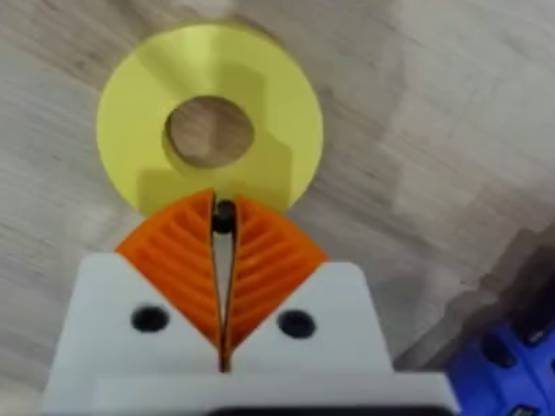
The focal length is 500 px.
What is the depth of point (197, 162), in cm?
21.6
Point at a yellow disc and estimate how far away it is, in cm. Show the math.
Location: (209, 59)
Endpoints: (98, 122), (320, 113)
Apparent span = √((320 - 98)² + (122 - 113)²) = 222 px
Real span ≈ 8.6 cm
Depth = focal length × real span / apparent span = 500 × 8.6 / 222 = 19.4 cm
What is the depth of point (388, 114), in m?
0.205
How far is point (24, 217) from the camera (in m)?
0.234
